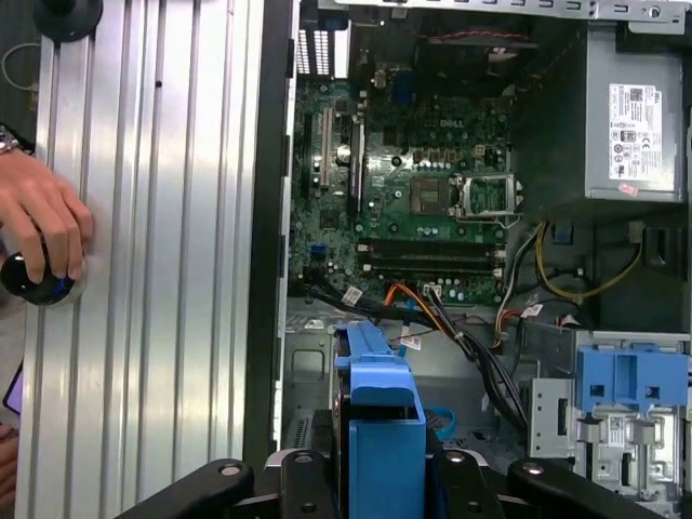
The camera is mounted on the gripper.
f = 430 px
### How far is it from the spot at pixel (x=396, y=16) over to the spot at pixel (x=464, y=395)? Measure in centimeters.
~39.0 cm.

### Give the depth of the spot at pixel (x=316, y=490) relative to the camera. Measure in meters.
~0.094 m.

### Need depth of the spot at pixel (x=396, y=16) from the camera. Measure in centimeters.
~34.0 cm.

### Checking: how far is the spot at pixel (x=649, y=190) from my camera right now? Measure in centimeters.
~33.8 cm.

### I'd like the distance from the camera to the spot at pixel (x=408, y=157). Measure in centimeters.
~48.0 cm.

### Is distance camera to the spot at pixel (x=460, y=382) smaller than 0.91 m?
Yes.

